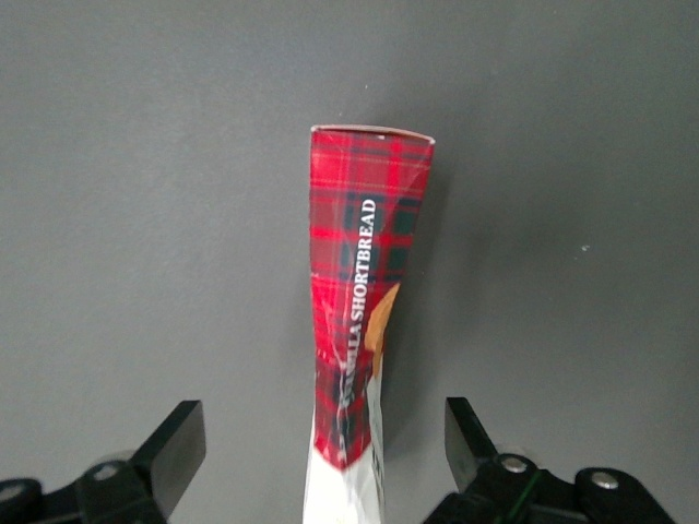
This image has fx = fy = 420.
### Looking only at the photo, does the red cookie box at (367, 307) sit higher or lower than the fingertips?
Higher

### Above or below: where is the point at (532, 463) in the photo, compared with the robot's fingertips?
Below

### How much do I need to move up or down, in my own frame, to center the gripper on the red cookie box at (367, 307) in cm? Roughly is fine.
up 4

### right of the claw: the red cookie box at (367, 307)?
Yep

